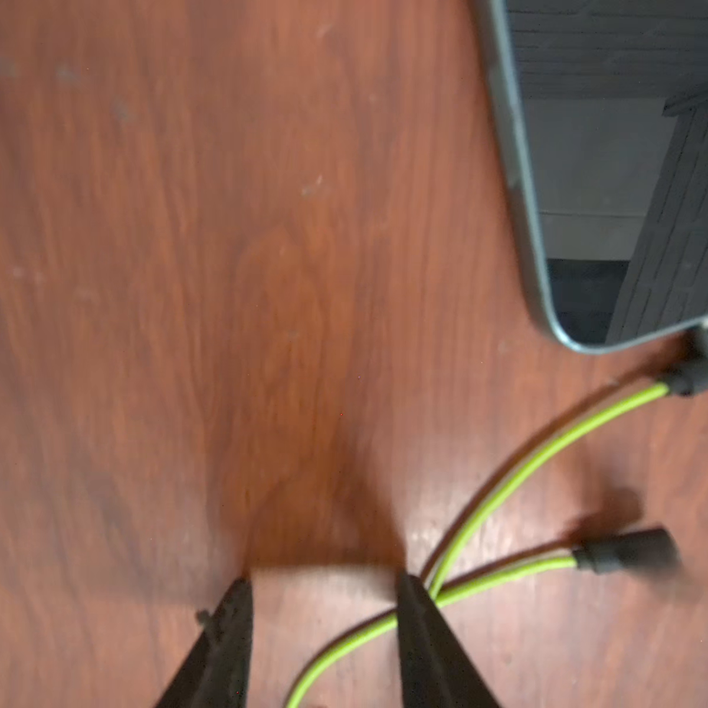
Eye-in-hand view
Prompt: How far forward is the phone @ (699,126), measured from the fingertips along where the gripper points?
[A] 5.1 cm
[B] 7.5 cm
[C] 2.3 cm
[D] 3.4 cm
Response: C

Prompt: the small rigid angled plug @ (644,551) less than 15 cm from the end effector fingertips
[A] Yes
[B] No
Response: A

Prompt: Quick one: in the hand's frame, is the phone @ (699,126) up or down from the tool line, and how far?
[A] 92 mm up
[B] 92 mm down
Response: A

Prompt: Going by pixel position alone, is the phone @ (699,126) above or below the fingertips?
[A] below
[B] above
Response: B

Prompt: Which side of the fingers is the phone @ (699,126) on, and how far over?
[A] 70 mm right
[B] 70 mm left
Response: A

